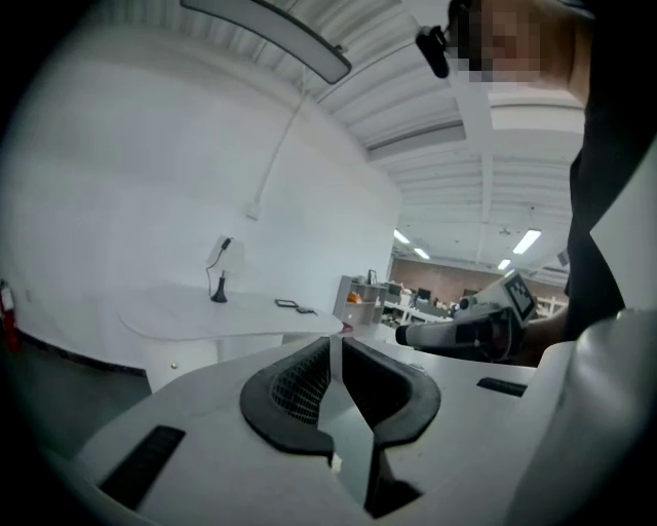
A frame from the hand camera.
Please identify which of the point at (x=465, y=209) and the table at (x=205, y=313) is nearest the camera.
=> It looks like the table at (x=205, y=313) is nearer.
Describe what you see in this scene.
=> A wrist or gripper camera looks out over a white-walled indoor space with a white table that has a small black stand and a few flat dark items on it. A person in dark clothing stands on the right next to another gripper-like device, and a larger work area with shelves and desks is visible in the background. The camera's own gripper, with black curved fingers, fills the lower part of the view.
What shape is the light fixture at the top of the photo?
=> It is long and narrow, with a rounded end.
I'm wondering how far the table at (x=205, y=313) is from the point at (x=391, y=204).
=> I'd say 2.30 metres.
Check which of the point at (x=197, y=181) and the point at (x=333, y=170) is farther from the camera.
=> Farther: the point at (x=333, y=170)
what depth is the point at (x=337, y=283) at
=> Maybe 1.56 metres.
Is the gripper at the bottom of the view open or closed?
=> It looks open.
